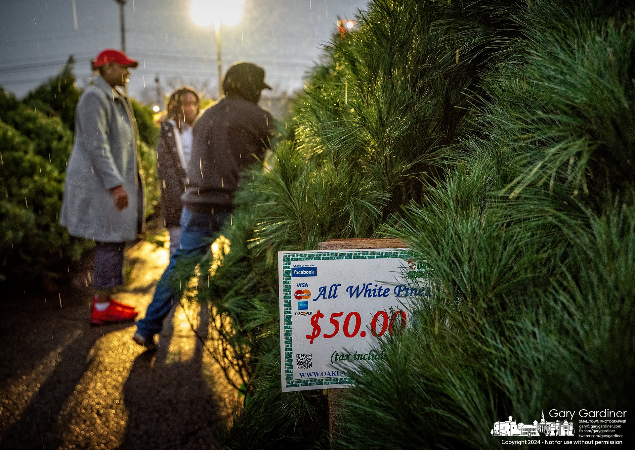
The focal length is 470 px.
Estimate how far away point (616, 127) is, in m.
0.968
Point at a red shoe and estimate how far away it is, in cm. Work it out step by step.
Location: (111, 314)
Opposite edges: (90, 316), (138, 313)
Size in pixels = √((138 - 90)² + (316 - 313)²) = 48 px
Physical size ≈ 30.9 cm
Distance = focal length × physical size / size in pixels = 470 × 30.9 / 48 = 302.6 cm
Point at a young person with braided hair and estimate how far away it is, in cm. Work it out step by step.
Location: (175, 157)
Opposite edges: (170, 255), (182, 88)
Size in pixels = √((182 - 170)² + (255 - 88)²) = 167 px
Physical size ≈ 118.0 cm
Distance = focal length × physical size / size in pixels = 470 × 118.0 / 167 = 332.1 cm
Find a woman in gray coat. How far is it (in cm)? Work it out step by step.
Location: (105, 180)
Opposite edges: (105, 51), (105, 321)
Size in pixels = 321 - 51 = 270 px
Physical size ≈ 165.5 cm
Distance = focal length × physical size / size in pixels = 470 × 165.5 / 270 = 288.1 cm
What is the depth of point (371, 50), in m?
1.326
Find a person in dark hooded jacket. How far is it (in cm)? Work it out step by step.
Location: (214, 176)
Opposite edges: (148, 347), (257, 67)
Size in pixels = √((257 - 148)² + (347 - 67)²) = 300 px
Physical size ≈ 160.9 cm
Distance = focal length × physical size / size in pixels = 470 × 160.9 / 300 = 252.1 cm
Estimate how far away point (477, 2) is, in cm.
126.7
